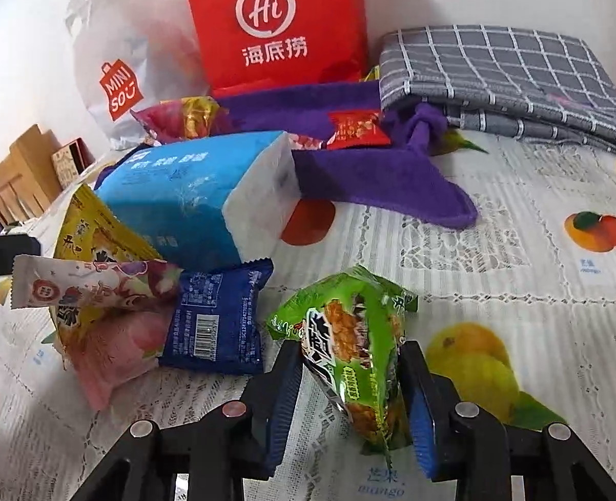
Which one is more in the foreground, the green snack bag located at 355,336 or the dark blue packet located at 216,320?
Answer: The green snack bag.
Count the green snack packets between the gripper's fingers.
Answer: Just one.
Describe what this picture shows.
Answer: A black gripper is at a green snack packet on a fruit-patterned tablecloth, with other wrapped snacks, a blue and white package, cloths and shopping bags around it.
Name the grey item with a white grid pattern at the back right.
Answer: It is a folded piece of checked cloth.
